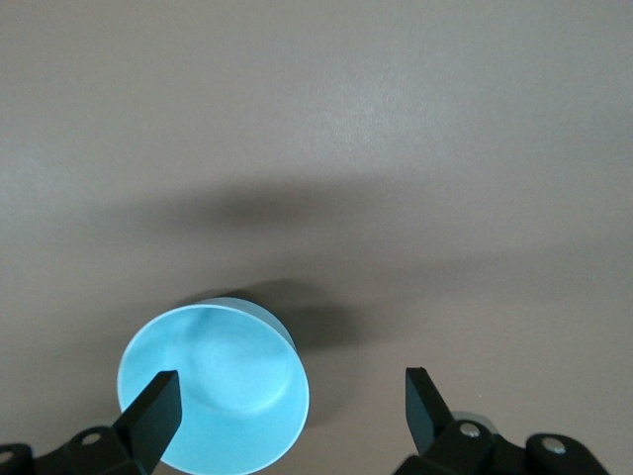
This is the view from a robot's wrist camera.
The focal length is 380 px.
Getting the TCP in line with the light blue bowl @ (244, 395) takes 4.3 centimeters to the left and 6.9 centimeters down.
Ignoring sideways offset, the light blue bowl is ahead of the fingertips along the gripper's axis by 11.2 centimeters.
